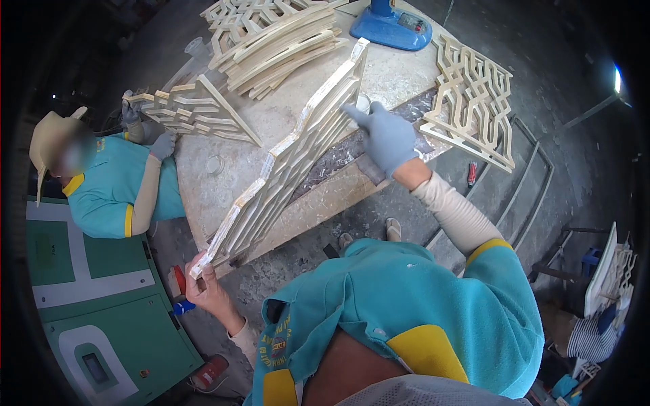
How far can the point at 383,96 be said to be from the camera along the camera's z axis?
54.7cm

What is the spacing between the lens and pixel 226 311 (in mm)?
282

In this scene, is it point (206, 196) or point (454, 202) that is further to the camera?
point (206, 196)

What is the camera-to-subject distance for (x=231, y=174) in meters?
0.619

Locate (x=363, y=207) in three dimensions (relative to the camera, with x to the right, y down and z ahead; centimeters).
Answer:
(22.4, 0.6, 137.0)

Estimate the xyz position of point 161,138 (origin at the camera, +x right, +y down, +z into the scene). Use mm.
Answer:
(-582, -237, 517)

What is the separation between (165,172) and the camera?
1.939ft

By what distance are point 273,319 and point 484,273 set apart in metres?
0.310

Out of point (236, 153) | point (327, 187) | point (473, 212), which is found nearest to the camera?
point (473, 212)

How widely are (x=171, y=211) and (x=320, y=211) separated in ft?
2.100

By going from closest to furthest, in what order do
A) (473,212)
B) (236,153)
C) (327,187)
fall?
1. (473,212)
2. (327,187)
3. (236,153)

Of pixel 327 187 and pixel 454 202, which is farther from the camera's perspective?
pixel 327 187

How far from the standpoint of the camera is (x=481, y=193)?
3.969ft

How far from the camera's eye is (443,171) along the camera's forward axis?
1.305 meters

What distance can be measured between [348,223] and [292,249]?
441 millimetres

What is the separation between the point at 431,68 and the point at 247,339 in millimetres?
893

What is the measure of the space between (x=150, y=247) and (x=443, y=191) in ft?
8.143

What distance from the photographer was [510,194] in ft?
3.804

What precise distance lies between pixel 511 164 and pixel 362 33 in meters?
0.661

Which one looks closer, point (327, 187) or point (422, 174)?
point (422, 174)

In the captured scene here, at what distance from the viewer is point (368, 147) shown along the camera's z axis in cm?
31.2

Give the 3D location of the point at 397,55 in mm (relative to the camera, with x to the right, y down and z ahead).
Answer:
(234, -522, 545)

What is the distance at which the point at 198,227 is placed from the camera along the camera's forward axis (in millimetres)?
642
